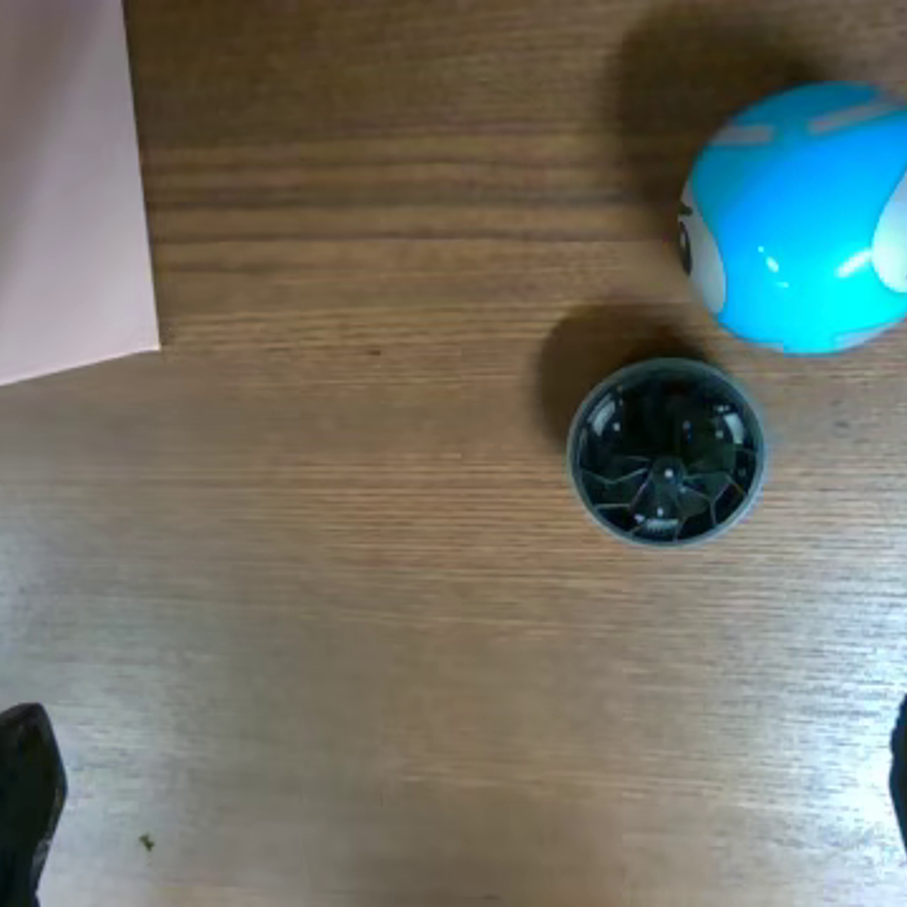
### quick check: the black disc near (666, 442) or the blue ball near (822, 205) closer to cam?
the blue ball

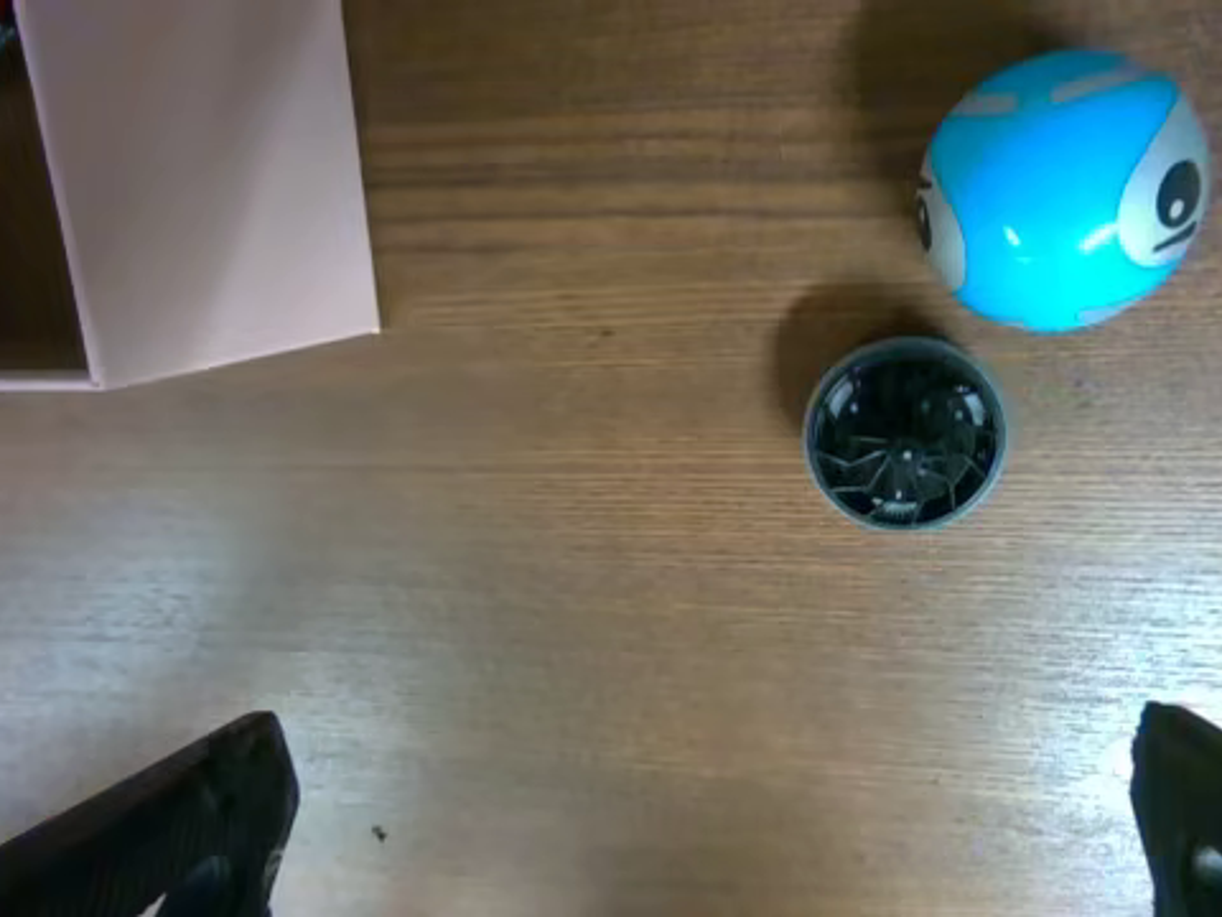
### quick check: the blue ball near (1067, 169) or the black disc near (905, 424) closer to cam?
the blue ball

